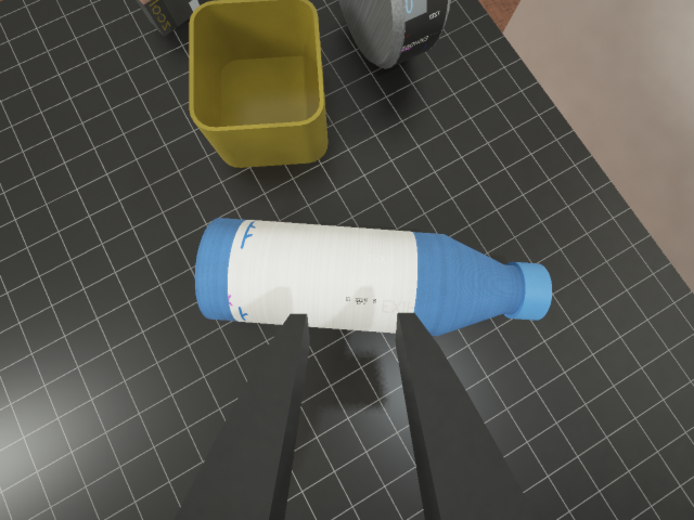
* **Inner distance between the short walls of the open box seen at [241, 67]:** 74mm
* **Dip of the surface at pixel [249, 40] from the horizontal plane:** 90 deg
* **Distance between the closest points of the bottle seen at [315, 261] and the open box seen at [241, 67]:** 43mm
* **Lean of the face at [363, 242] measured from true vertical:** 55 deg
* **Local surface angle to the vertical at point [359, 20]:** 0 deg
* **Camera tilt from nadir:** 10 deg
